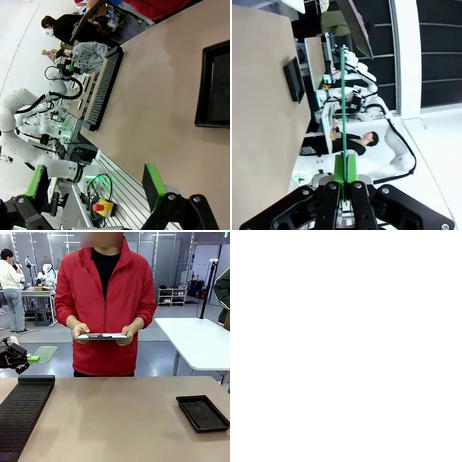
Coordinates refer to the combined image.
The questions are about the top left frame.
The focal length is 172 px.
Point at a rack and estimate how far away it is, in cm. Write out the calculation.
Location: (104, 86)
Endpoints: (88, 130), (117, 46)
Size in pixels = sqrt((117 - 88)**2 + (130 - 46)**2) = 89 px
Real size ~ 48.0 cm
Depth = focal length * real size / size in pixels = 172 * 48.0 / 89 = 92.8 cm
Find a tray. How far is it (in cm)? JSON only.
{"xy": [223, 86], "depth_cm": 27.0}
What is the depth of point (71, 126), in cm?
230.0
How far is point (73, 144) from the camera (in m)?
2.107
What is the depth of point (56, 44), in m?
4.914
